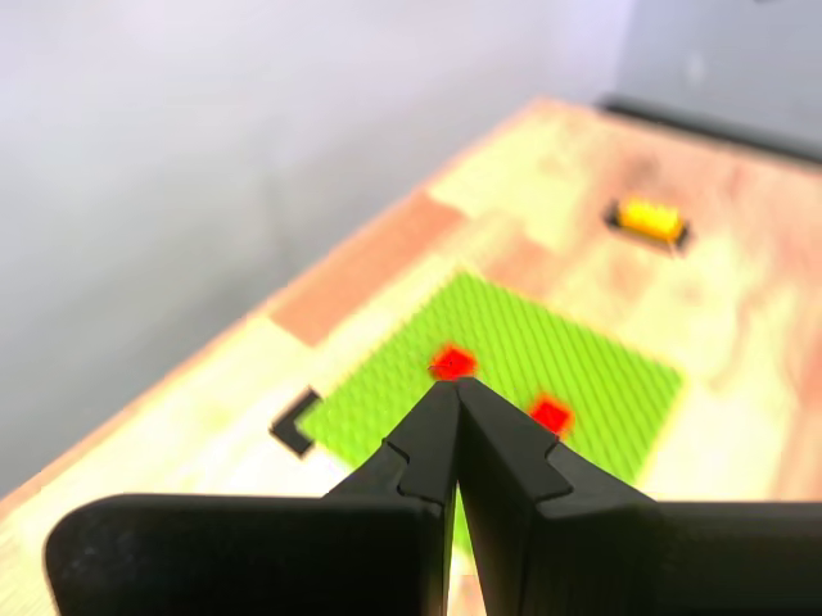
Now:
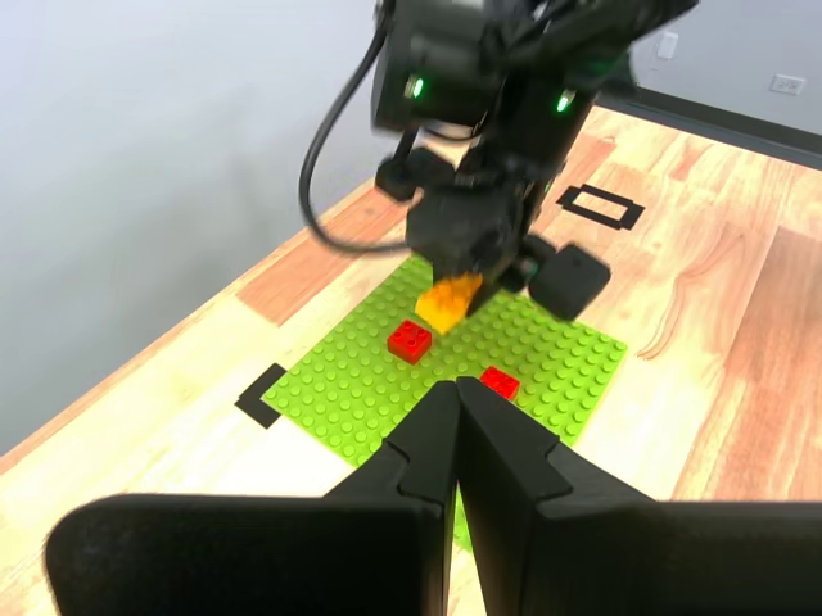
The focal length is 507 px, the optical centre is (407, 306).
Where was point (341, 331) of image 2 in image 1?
[380, 354]
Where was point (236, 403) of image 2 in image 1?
[269, 430]
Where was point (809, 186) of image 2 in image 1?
out of view
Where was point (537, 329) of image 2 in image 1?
[589, 354]
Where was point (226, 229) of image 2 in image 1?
[255, 251]
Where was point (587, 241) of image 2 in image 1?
[637, 263]
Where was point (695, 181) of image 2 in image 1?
[749, 201]
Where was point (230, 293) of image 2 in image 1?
[262, 314]
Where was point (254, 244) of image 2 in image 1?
[282, 266]
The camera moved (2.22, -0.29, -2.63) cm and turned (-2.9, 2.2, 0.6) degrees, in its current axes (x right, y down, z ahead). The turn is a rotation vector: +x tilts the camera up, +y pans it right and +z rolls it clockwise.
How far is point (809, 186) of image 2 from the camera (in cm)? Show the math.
Same point in image 1: out of view, so can't triangulate
Depth by eye ≈ 65.9 cm
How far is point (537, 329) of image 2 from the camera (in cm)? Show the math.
Same point in image 1: (589, 354)
Lens distortion: small
Without the rotation = (589, 354) rotated by (2.9, -2.2, -0.6) degrees = (567, 326)
Shift in x = 567 - 537 = 30 px
Pixels from centre = 567 - 407 = 160 px
Depth = (focal length · move right - pixels from centre · move ahead) / shift = (507 · 2.22 - 160 · (-2.63)) / 30 = (1125.54 - (-420.8)) / 30 = 1546.34 / 30 = 51.5 cm
